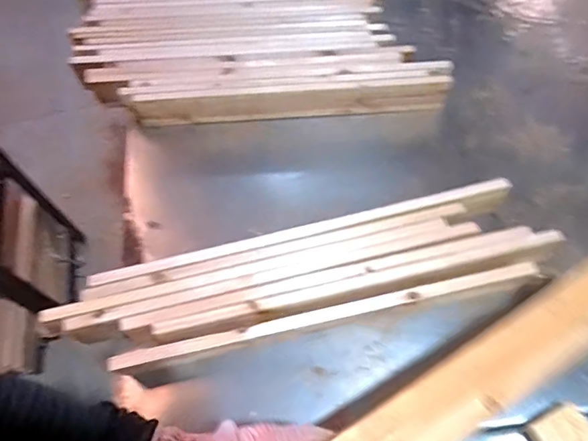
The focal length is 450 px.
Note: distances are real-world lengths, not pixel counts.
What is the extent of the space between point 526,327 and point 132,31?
0.751 metres

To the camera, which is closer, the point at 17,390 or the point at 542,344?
the point at 17,390

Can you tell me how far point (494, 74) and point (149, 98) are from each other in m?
0.572

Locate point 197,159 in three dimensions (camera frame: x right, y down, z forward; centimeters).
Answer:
(-15.6, -9.8, 73.4)

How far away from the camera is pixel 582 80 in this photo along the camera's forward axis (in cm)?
75.1

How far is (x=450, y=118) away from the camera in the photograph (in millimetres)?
718

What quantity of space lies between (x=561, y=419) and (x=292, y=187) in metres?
0.434

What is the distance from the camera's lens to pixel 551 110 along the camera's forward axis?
725 mm

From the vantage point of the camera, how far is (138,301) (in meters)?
0.533

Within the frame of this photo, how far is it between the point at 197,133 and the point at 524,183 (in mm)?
513

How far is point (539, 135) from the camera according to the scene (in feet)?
2.301

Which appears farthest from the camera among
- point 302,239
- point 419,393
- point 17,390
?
point 302,239

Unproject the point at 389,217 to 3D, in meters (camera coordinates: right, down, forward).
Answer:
(0.123, -0.004, 0.583)

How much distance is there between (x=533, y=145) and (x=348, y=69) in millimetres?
309

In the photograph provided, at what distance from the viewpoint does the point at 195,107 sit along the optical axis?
2.366ft

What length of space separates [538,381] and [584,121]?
1.610ft

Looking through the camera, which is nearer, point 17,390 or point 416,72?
point 17,390

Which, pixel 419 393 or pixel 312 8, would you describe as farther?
pixel 312 8

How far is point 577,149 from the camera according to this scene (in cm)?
68.9

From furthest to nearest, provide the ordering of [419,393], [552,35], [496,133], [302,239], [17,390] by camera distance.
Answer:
[552,35] > [496,133] > [302,239] > [419,393] > [17,390]

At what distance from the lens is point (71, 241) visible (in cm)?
137.9

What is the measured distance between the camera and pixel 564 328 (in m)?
0.424

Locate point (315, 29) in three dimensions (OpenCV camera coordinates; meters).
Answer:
(0.038, -0.334, 0.793)
